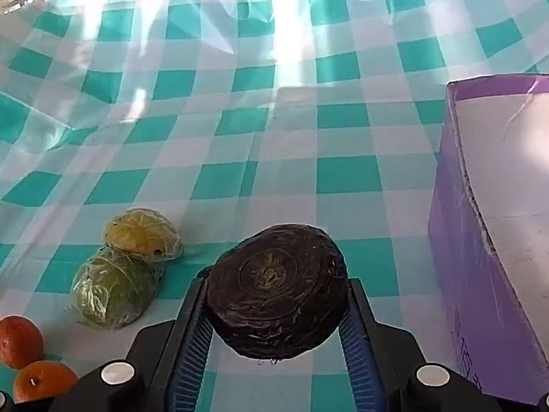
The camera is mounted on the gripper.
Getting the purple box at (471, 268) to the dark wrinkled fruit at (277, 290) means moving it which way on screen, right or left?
left
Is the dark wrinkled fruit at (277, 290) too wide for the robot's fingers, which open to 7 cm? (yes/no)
no
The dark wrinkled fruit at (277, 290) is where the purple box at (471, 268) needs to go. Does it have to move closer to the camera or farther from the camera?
closer
